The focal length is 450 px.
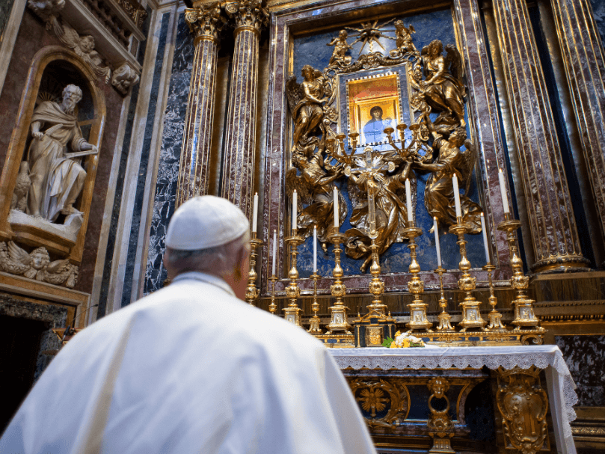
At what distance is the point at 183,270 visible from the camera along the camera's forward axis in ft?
4.43

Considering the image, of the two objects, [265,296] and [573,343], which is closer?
[573,343]

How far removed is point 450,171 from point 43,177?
5503 mm

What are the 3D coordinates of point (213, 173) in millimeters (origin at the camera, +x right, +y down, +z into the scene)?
(-1452, -877, 7297)

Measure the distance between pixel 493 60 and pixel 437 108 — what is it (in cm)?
107

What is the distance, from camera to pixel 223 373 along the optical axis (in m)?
1.03

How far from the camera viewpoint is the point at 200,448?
0.94 meters

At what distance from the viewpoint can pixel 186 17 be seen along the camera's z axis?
25.9 ft

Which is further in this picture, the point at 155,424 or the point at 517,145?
the point at 517,145

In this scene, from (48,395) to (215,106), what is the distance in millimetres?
7164

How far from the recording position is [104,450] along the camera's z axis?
3.30ft

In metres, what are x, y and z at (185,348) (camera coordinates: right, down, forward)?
(-0.28, 0.30, 1.08)

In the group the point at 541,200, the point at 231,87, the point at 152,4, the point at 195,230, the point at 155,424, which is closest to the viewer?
the point at 155,424

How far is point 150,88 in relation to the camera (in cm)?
811

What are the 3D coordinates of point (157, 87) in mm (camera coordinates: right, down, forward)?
(-2637, -2539, 8100)

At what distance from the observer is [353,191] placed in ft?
21.7

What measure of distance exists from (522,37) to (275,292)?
478cm

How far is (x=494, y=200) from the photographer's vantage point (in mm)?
5768

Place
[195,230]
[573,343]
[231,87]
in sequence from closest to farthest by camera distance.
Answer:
1. [195,230]
2. [573,343]
3. [231,87]

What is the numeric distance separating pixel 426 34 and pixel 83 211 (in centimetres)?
602

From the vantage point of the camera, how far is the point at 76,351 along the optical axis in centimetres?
115

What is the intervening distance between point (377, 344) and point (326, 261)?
8.88ft

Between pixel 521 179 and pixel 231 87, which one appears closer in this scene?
pixel 521 179
